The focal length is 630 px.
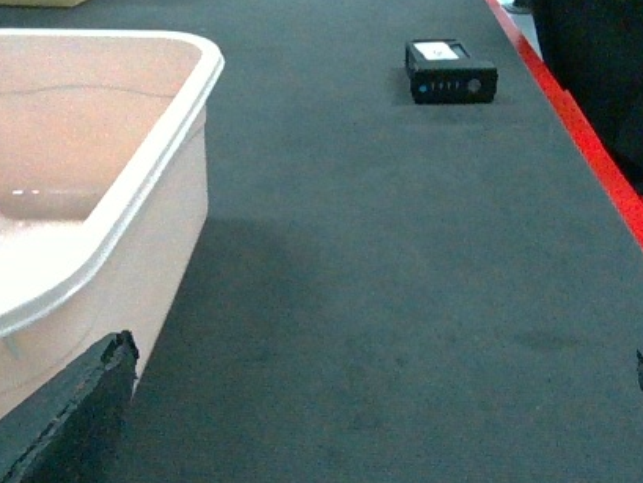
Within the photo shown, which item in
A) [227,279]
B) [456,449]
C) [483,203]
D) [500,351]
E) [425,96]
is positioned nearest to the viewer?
[456,449]

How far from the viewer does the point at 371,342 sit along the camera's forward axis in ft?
1.372

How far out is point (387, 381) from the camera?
0.390 meters

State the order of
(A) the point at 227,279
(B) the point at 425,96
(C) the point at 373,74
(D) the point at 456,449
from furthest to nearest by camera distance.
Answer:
(C) the point at 373,74 → (B) the point at 425,96 → (A) the point at 227,279 → (D) the point at 456,449

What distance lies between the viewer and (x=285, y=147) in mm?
666

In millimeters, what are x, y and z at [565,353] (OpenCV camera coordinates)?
(158, 72, 410)

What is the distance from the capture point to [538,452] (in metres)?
0.348

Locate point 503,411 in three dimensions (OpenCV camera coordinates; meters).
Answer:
(0.106, 0.099, 0.370)

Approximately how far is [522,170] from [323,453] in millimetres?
388

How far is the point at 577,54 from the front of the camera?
3.301 ft

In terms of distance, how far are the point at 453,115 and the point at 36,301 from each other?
0.600m

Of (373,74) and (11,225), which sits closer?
(11,225)

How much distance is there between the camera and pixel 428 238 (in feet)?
1.706

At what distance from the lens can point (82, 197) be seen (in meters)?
0.529

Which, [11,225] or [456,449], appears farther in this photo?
[11,225]

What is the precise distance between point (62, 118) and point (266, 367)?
0.873 feet

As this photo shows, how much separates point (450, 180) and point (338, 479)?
1.138 feet

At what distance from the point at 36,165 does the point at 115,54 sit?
0.121 m

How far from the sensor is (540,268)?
19.17 inches

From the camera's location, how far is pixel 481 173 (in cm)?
61.7

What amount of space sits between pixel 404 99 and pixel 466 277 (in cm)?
36.2

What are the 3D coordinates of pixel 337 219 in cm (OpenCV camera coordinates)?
(1.3, -1.9, 54.2)

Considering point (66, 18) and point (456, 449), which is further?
point (66, 18)
